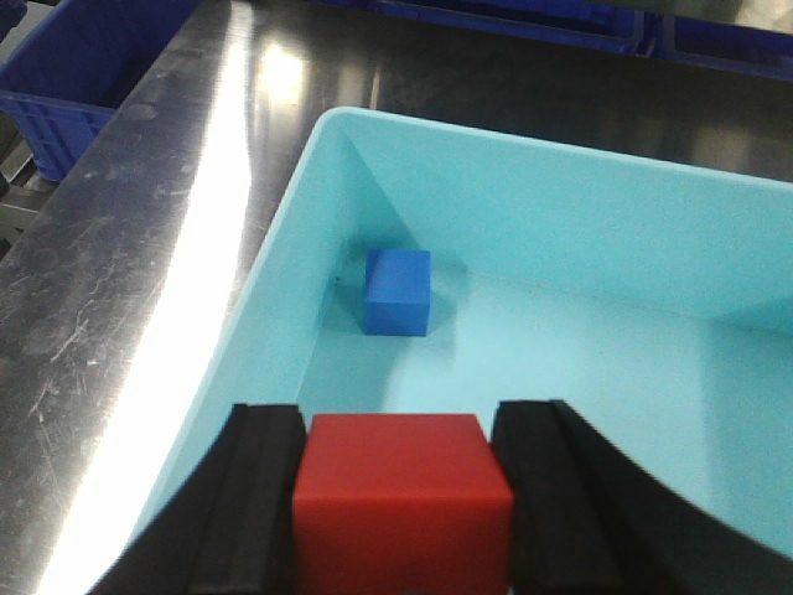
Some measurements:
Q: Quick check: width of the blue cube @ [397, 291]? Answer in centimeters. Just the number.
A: 3.6
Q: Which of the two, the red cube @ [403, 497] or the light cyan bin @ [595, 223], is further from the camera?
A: light cyan bin
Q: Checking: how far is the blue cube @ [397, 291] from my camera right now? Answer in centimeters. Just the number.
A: 32.0
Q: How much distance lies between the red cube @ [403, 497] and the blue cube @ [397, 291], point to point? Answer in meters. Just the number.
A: 0.230
